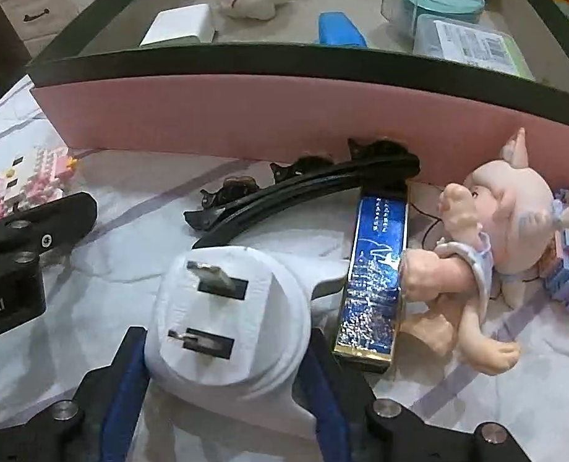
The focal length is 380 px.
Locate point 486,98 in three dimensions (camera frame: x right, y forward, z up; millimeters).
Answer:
(73, 115, 46)

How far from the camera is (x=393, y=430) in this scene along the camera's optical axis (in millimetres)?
71

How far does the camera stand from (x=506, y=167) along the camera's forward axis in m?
0.114

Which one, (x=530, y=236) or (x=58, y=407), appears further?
(x=530, y=236)

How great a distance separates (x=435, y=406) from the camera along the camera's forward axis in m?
0.107

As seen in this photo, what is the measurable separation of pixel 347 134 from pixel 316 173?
0.071 feet

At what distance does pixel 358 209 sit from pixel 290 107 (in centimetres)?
4.6

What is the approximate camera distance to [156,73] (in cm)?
13.9

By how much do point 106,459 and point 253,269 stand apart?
5.7 centimetres

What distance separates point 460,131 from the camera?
0.422 feet

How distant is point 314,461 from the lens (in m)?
0.101

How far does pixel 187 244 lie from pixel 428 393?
104 mm

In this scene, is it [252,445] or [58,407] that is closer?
[58,407]

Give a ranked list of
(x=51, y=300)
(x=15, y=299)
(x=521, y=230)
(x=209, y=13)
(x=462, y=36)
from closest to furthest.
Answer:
1. (x=15, y=299)
2. (x=521, y=230)
3. (x=51, y=300)
4. (x=462, y=36)
5. (x=209, y=13)

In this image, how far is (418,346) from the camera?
0.389 ft

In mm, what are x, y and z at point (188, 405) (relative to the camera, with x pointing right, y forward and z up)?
(-30, 112, -57)

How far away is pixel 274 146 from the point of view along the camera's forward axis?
0.527 feet

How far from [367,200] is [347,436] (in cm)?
8.8

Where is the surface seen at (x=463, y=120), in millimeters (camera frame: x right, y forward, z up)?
(66, 124, 40)

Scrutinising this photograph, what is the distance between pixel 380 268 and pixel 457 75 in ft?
0.235

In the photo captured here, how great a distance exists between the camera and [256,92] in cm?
13.8

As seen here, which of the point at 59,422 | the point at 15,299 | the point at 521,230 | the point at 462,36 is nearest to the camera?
the point at 59,422
